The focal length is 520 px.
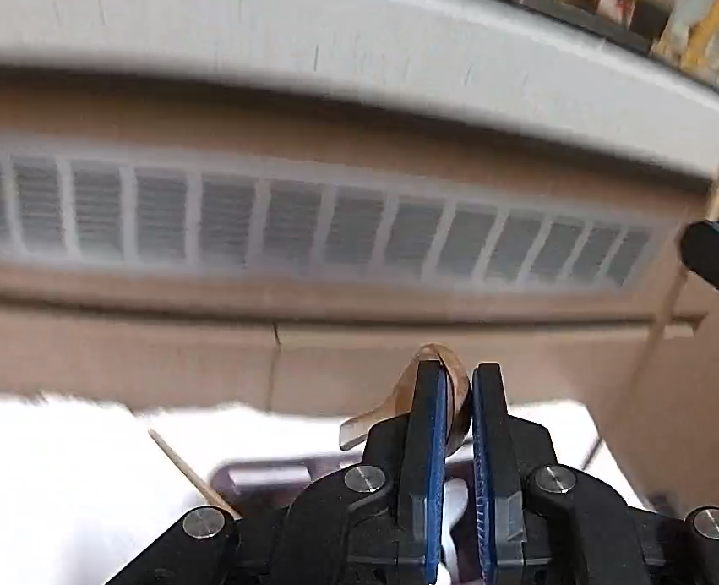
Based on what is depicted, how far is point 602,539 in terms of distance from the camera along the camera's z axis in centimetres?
6.3

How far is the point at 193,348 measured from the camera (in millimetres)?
346

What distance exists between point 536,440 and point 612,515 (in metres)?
0.027

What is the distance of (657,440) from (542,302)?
46.7 centimetres

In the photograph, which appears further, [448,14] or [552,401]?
[552,401]

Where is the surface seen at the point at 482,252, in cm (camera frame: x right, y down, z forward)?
(8.0, -2.6, 33.2)

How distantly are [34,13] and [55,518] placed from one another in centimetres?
30.6

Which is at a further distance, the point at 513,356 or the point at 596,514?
the point at 513,356

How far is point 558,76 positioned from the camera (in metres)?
0.229

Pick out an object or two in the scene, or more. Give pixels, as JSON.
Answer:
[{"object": "white table", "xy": [30, 511]}, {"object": "tan wooden spoon", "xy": [427, 355]}]

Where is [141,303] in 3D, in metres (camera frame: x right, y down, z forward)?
(-0.138, 0.010, 0.307)

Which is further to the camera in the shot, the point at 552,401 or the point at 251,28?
the point at 552,401

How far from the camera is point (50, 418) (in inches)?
13.33

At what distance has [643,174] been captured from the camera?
31.6 centimetres

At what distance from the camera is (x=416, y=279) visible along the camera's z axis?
337 mm

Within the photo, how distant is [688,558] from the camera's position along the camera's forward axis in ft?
0.195

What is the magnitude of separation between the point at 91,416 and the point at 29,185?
188 millimetres

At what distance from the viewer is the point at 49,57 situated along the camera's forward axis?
17.8 cm
